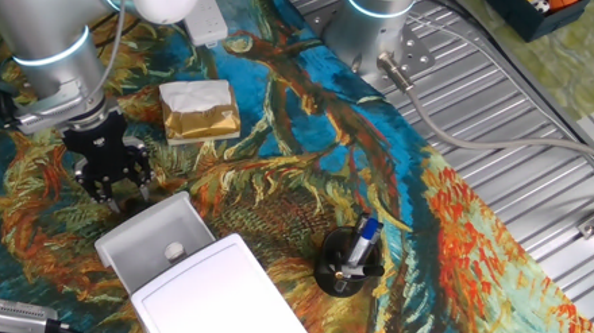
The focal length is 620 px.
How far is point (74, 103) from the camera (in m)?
0.807
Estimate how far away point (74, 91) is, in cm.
79.6
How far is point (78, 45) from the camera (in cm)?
78.5
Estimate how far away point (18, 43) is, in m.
0.744
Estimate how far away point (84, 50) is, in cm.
79.2
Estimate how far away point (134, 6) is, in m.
0.708
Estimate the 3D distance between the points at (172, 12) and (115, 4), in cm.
7.6
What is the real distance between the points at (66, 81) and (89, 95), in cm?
4.0
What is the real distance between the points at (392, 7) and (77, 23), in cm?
56.0
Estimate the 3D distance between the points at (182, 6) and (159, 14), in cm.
3.1
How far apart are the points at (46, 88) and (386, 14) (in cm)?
60.4
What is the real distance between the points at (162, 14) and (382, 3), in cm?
49.3
